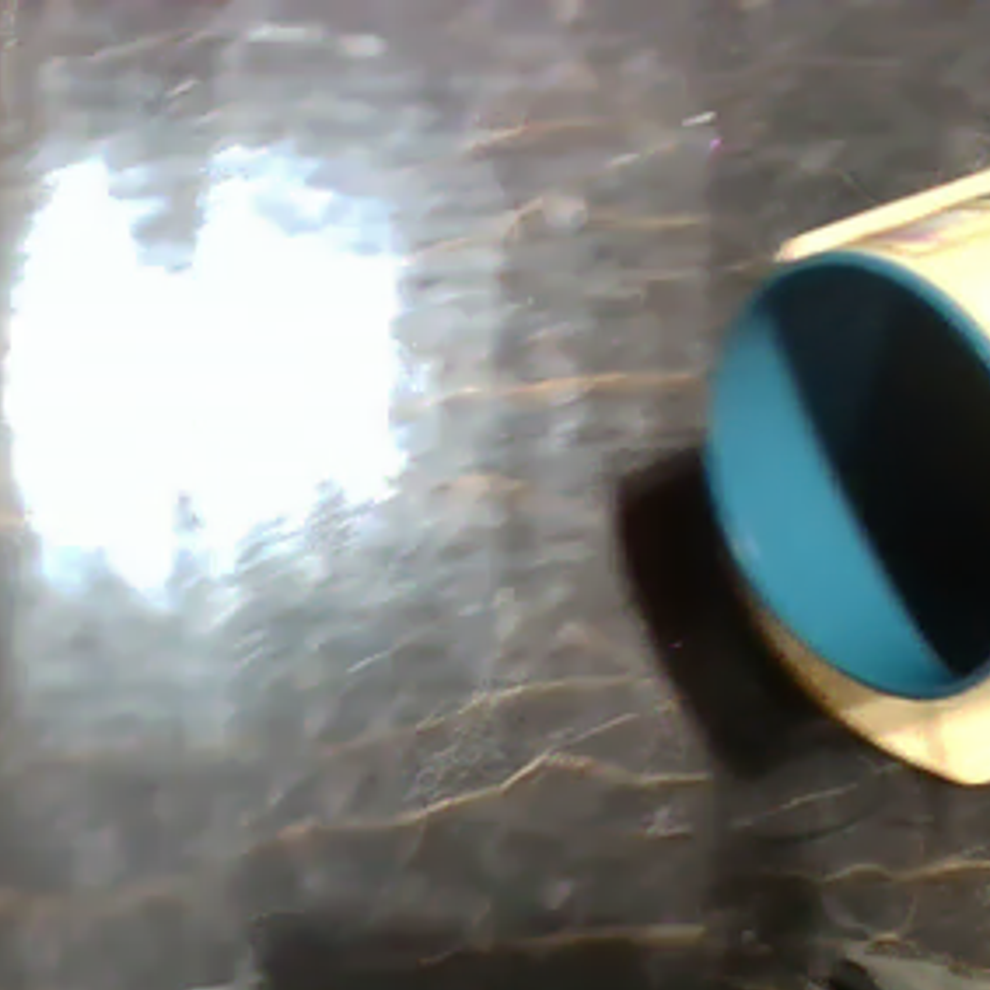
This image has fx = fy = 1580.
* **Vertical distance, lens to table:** 421 mm.
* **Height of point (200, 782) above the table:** 0 mm.
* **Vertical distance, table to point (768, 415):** 107 mm.
